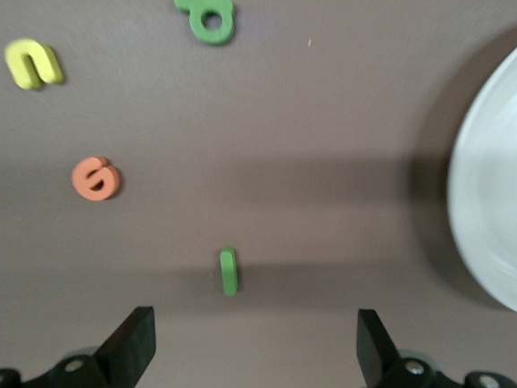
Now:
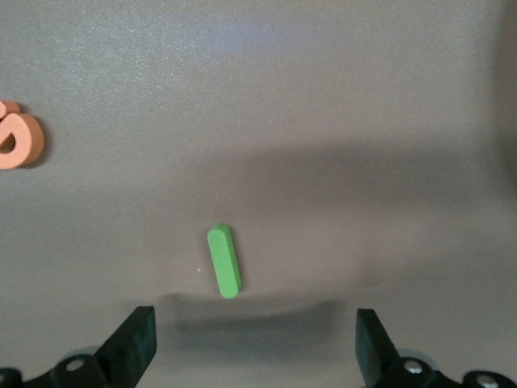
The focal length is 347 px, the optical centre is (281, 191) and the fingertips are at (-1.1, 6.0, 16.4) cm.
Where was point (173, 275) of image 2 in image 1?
[191, 277]
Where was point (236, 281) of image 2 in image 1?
[235, 286]
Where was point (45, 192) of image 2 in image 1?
[116, 215]
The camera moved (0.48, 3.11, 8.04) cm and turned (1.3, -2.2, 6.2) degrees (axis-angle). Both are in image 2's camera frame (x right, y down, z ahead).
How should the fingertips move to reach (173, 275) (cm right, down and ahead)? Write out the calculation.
Same point in image 1: (191, 277)
Lens distortion: small
Without the rotation = (191, 277) rotated by (-1.3, 2.2, -6.2) degrees = (215, 293)
Disparity in x = 215 - 173 = 42 px
Pixels from centre = 215 - 281 = -66 px
Depth = (focal length · move right - pixels from centre · move ahead) / disparity = (347 · 0.48 - (-66) · 8.04) / 42 = (166.56 - (-530.64)) / 42 = 697.2 / 42 = 16.6 cm
Right of the camera = (x - centre x) · depth / focal length = (173 - 281) · 16.6 / 347 = -5.2 cm
Down from the camera = (y - centre y) · depth / focal length = (275 - 191) · 16.6 / 347 = 4.0 cm
From the fingertips = (right, down, depth) - fingertips = (-5.2, 4.0, 16.6) - (-1.1, 6.0, 16.4) = (-4.1, -2.0, 0.2) cm
Between the fingers? no
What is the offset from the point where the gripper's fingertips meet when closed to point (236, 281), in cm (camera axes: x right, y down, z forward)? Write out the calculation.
Same point in image 1: (235, 286)
Lens distortion: small
Without the rotation = (235, 286) rotated by (-1.3, 2.2, -6.2) degrees = (259, 298)
Disparity in x = 259 - 236 = 23 px
Pixels from centre = 259 - 281 = -22 px
Depth = (focal length · move right - pixels from centre · move ahead) / disparity = (347 · 0.48 - (-22) · 8.04) / 23 = (166.56 - (-176.88)) / 23 = 343.44 / 23 = 14.9 cm
Right of the camera = (x - centre x) · depth / focal length = (236 - 281) · 14.9 / 347 = -1.9 cm
Down from the camera = (y - centre y) · depth / focal length = (281 - 191) · 14.9 / 347 = 3.9 cm
From the fingertips = (right, down, depth) - fingertips = (-1.9, 3.9, 14.9) - (-1.1, 6.0, 16.4) = (-0.8, -2.1, -1.5) cm
Between the fingers? no
